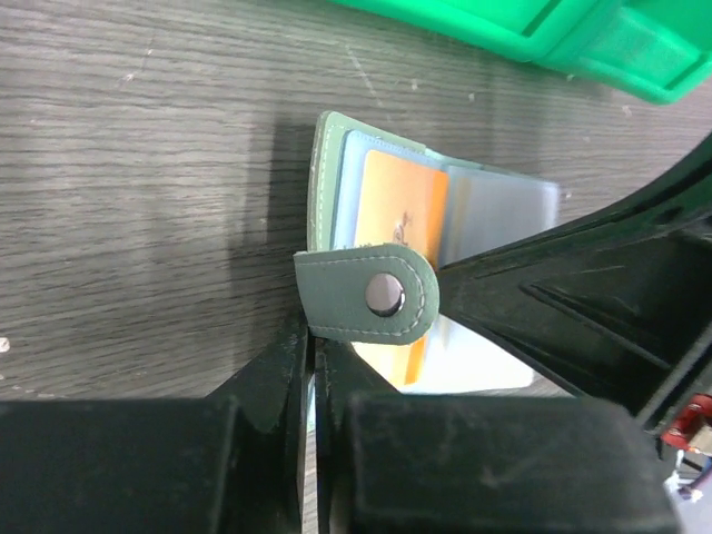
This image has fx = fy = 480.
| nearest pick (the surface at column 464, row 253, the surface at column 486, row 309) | surface at column 486, row 309 |
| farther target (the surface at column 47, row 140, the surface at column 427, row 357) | surface at column 427, row 357 |
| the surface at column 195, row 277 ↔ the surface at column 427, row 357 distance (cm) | 10.4 |
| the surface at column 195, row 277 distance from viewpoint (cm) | 14.3 |
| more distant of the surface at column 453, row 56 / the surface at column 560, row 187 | surface at column 560, row 187 |
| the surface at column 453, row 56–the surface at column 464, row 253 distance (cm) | 8.1 |
